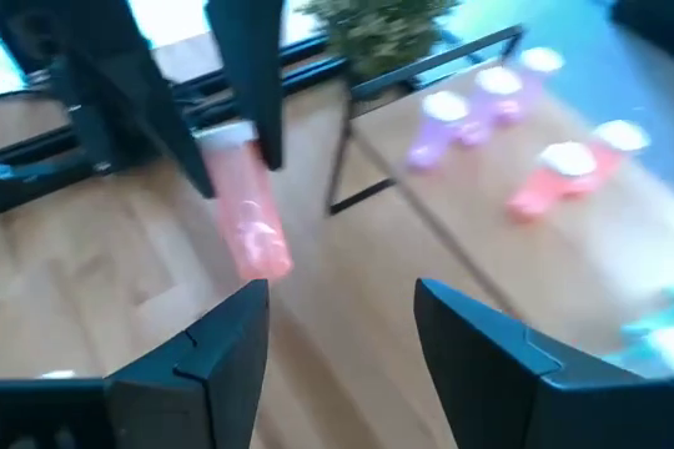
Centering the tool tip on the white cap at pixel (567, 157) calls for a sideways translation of 15.7 centimetres right.
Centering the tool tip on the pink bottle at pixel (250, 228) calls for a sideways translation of 3.4 centimetres left.
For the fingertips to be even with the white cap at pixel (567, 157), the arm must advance 16.5 centimetres.
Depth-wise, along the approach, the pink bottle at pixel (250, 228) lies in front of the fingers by 5.4 centimetres.
